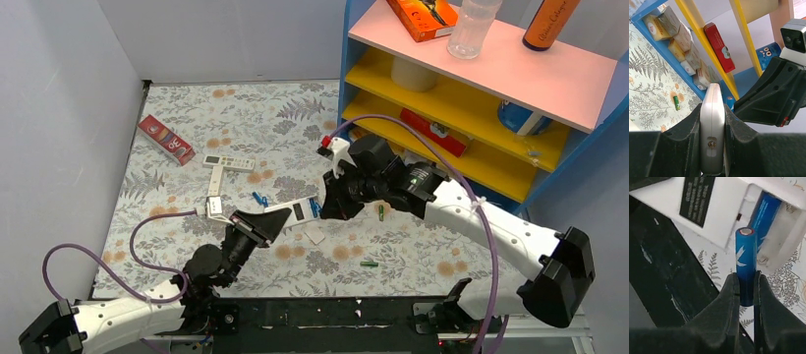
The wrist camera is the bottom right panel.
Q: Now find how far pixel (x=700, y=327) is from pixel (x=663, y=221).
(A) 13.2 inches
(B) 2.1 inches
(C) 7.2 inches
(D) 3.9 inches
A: A
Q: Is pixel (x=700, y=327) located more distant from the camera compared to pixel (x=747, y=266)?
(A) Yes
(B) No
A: B
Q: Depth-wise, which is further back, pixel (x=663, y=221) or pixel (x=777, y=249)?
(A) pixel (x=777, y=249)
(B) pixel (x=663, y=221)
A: B
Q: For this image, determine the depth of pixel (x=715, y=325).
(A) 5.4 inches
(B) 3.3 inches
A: B
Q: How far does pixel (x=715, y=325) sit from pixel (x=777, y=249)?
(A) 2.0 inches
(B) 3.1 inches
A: B
